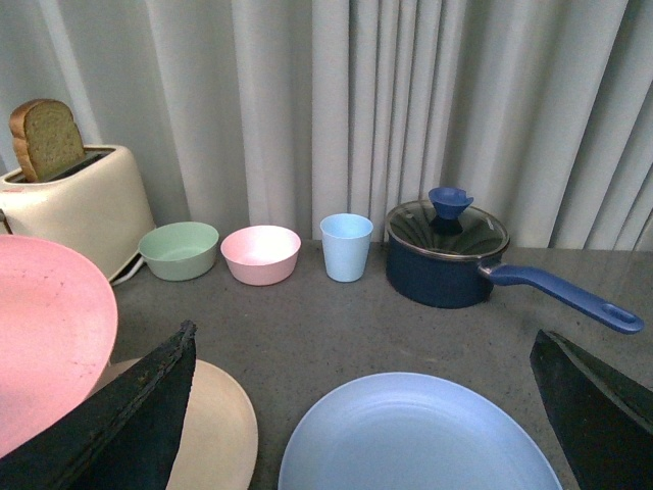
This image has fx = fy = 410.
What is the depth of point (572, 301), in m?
0.43
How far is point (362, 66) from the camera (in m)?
0.55
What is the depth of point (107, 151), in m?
0.61
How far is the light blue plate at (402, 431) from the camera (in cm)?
36.9
